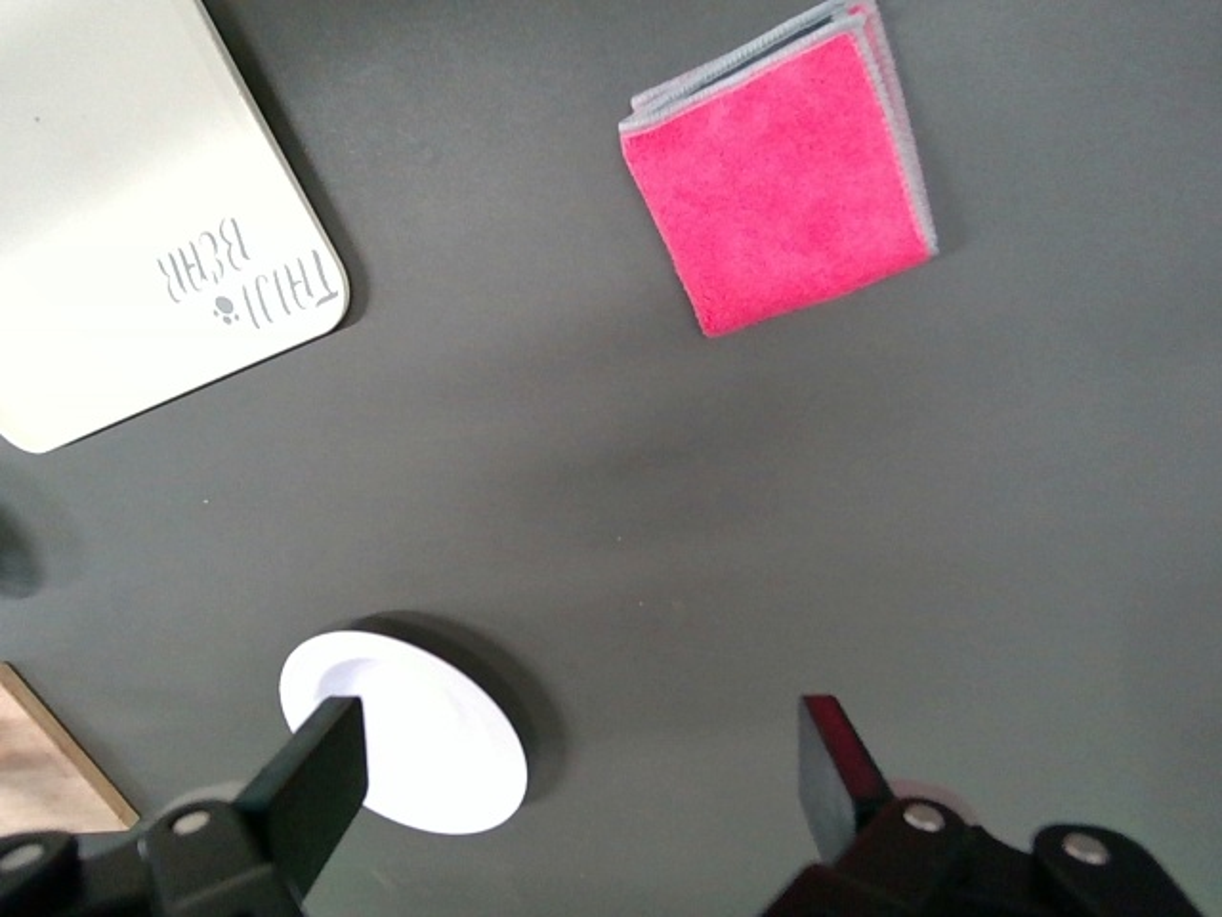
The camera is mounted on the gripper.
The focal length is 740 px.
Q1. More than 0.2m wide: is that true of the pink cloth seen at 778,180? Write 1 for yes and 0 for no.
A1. 0

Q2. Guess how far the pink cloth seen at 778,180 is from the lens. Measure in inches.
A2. 13.7

